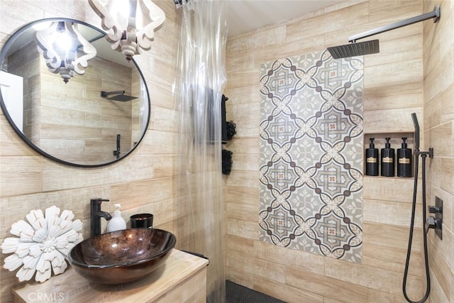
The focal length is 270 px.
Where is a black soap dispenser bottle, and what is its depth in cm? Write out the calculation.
Position in the image: (404, 160)
Edge pixels: (403, 177), (404, 138)
Size in the image = √((404 − 403)² + (177 − 138)²) = 39 px
Real size ≈ 21.8 cm
Distance = focal length × real size / size in the image = 270 × 21.8 / 39 = 150.9 cm
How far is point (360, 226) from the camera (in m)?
1.616
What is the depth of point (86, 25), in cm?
119.9
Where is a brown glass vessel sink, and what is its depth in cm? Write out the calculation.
Position in the image: (122, 254)
Edge pixels: (72, 264), (174, 244)
Size in the image = √((174 − 72)² + (264 − 244)²) = 104 px
Real size ≈ 42.4 cm
Distance = focal length × real size / size in the image = 270 × 42.4 / 104 = 110.1 cm
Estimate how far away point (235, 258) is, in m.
2.080
